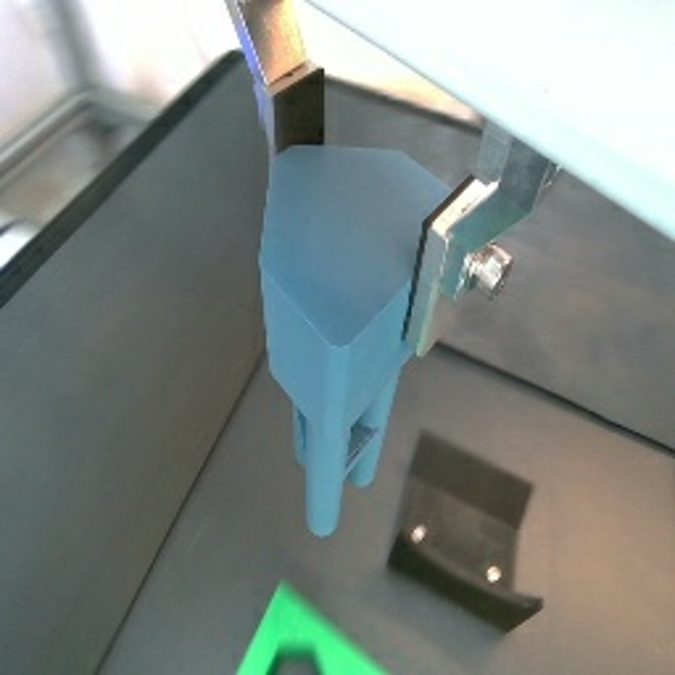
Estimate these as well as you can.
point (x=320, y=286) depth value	13.4 cm
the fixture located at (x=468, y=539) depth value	41.7 cm
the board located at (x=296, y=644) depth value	32.9 cm
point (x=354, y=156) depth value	16.7 cm
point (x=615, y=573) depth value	41.2 cm
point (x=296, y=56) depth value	14.8 cm
